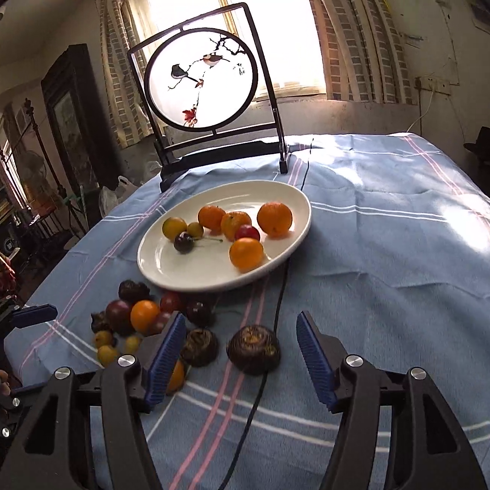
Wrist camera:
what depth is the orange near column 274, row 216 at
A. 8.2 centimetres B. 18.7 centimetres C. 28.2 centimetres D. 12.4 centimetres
C
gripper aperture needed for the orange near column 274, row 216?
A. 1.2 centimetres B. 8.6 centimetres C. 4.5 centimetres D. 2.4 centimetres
C
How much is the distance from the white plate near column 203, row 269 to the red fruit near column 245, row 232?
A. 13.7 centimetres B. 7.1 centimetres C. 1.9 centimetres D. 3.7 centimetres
B
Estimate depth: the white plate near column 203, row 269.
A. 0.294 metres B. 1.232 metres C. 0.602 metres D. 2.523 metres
A
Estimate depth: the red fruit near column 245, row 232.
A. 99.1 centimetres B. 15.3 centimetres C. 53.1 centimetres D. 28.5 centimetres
D
